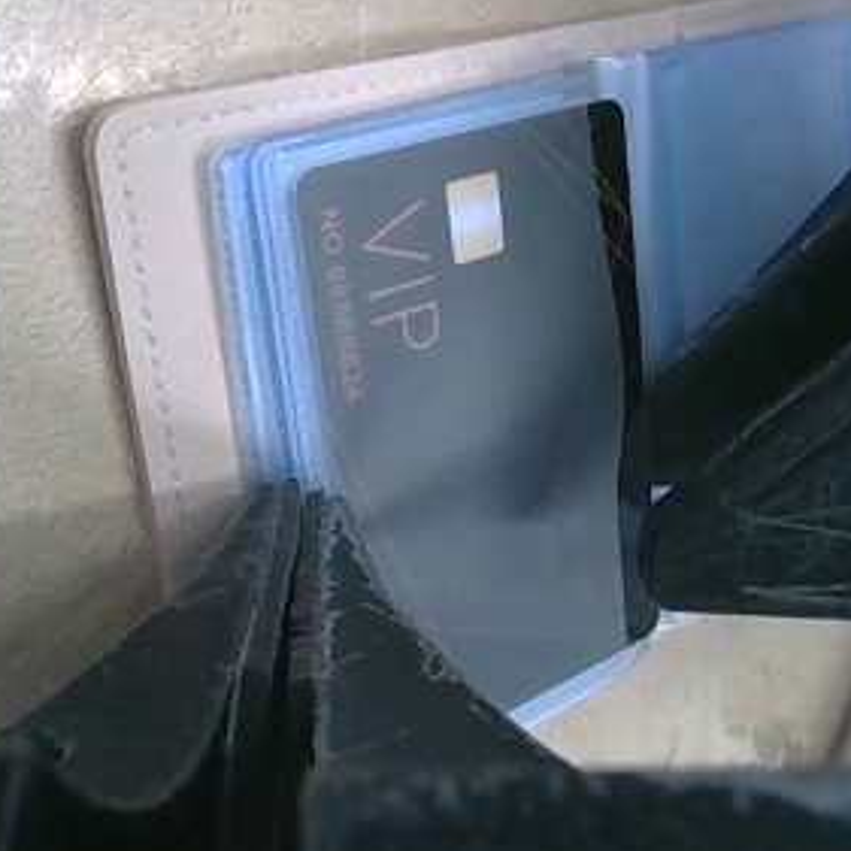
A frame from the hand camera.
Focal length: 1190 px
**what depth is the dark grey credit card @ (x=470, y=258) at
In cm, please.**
16.5 cm

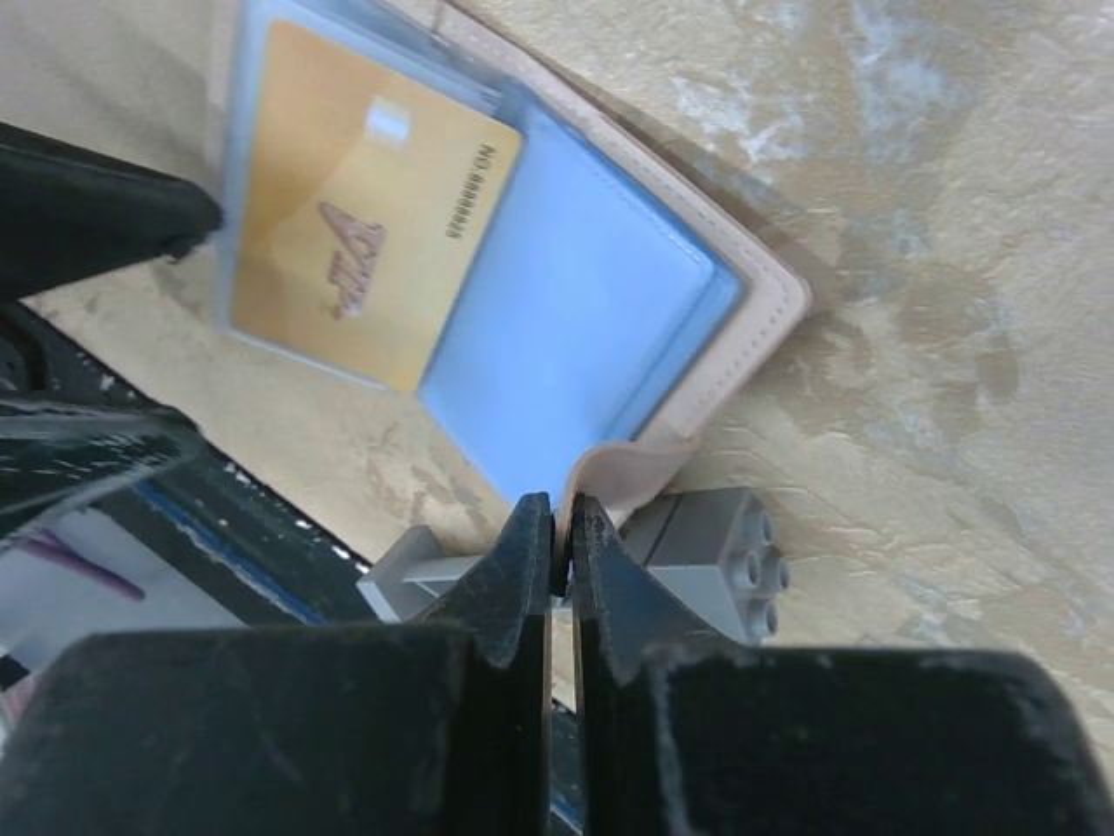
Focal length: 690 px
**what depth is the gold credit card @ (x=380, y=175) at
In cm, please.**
15.5 cm

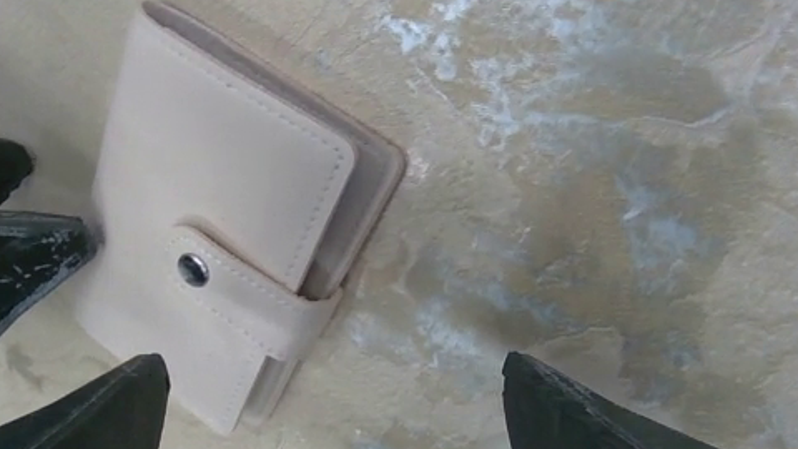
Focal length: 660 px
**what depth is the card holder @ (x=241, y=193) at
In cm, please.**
16.1 cm

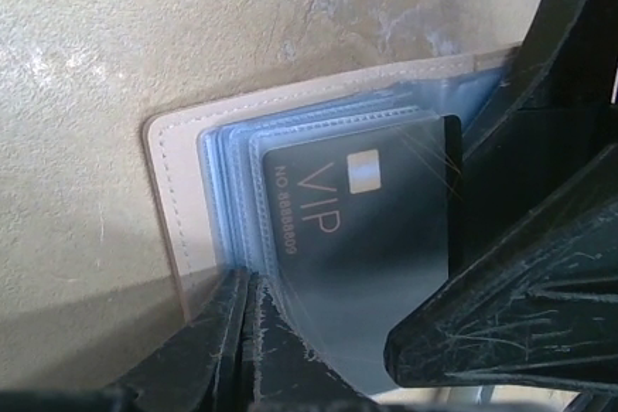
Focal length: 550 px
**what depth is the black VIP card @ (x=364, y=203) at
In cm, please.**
14.8 cm

